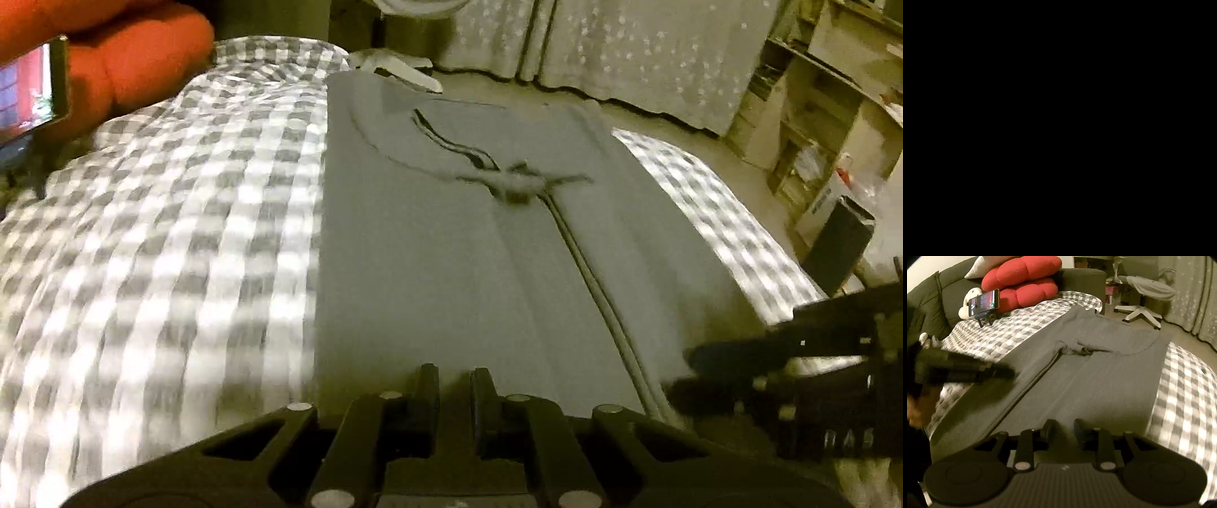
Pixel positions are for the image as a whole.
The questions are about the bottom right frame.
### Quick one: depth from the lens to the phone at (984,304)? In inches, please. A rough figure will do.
In this image, the depth of the phone at (984,304) is roughly 16 in.

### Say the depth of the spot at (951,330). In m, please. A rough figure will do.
The range from the camera to the spot at (951,330) is 0.58 m.

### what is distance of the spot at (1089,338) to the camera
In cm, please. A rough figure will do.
From the viewpoint of this photo, the spot at (1089,338) is 25 cm away.

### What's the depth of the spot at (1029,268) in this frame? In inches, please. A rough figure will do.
Looking through the camera, the spot at (1029,268) is about 15 in away.

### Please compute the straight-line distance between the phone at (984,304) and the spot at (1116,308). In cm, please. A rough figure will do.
The real-world distance between the phone at (984,304) and the spot at (1116,308) is approximately 138 cm.

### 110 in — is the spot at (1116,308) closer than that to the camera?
yes

